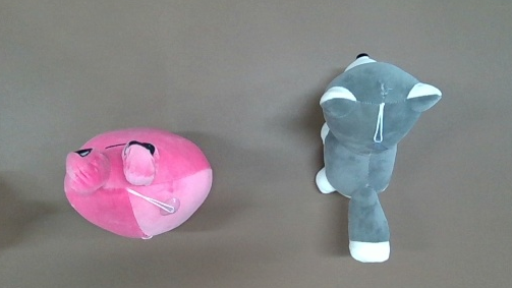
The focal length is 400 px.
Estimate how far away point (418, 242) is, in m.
0.622
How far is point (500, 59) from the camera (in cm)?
60.1
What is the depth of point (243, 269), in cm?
62.0
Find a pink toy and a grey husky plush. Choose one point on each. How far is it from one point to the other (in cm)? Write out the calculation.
Pink toy: pixel (138, 180), depth ~ 41.7 cm
Grey husky plush: pixel (374, 103), depth ~ 44.7 cm
Gap in the image plane ~ 27.2 cm
Depth gap = 44.7 - 41.7 = 3.0 cm
Distance = sqrt(gap in the image plane**2 + depth gap**2) = sqrt(27.2**2 + 3.0**2) = 27.4 cm
